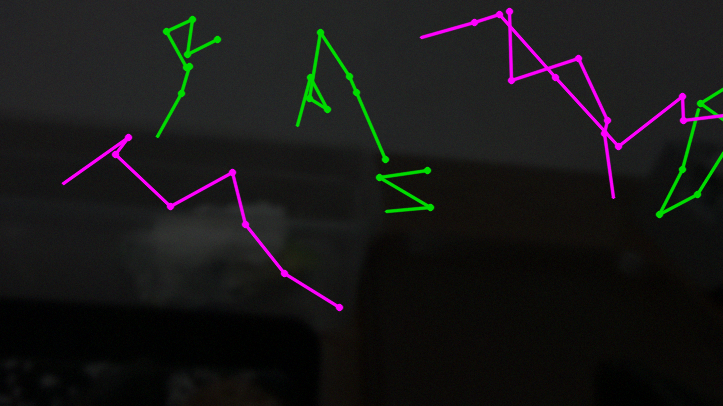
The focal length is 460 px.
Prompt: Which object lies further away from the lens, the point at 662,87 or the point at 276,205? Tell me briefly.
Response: The point at 662,87, by depth.

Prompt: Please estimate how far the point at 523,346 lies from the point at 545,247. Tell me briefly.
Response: About 14.4 centimetres, straight-line.

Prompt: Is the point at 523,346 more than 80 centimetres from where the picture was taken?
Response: No.

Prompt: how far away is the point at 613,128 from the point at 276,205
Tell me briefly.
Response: Roughly 49.8 centimetres.

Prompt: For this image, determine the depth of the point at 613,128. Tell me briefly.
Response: 62.8 centimetres, roughly.

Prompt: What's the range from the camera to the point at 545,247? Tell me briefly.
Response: About 44.6 centimetres from the camera.

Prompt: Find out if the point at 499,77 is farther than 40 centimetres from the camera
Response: Yes.

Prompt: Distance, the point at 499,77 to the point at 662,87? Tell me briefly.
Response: Best guess: 23.3 centimetres.

